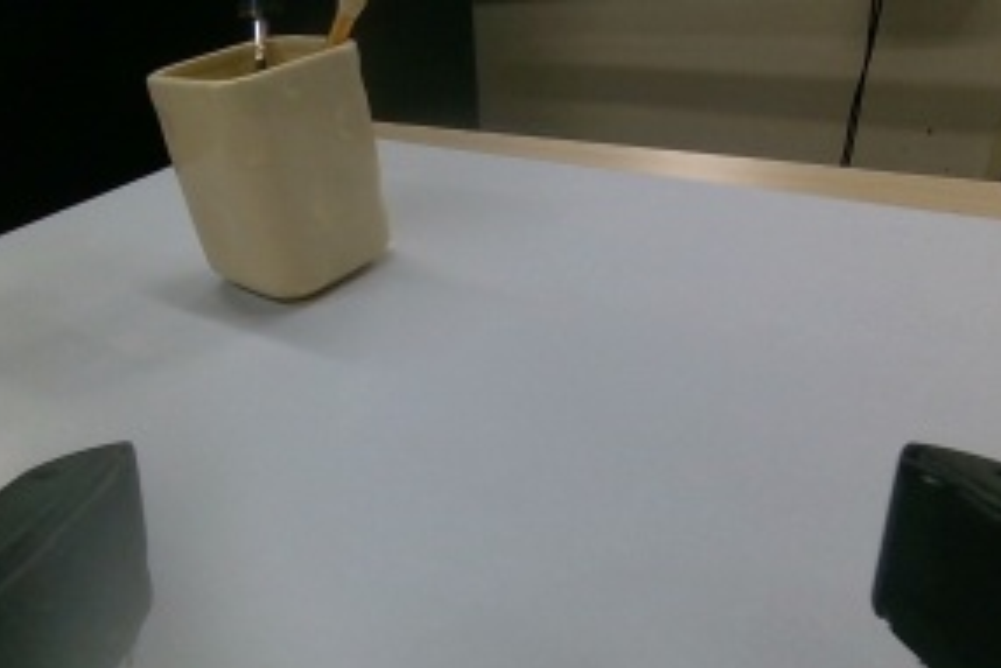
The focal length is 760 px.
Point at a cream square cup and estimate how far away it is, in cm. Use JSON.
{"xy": [267, 131], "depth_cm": 33.6}
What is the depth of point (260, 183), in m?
0.346
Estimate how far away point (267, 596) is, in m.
0.230
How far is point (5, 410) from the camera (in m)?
0.345
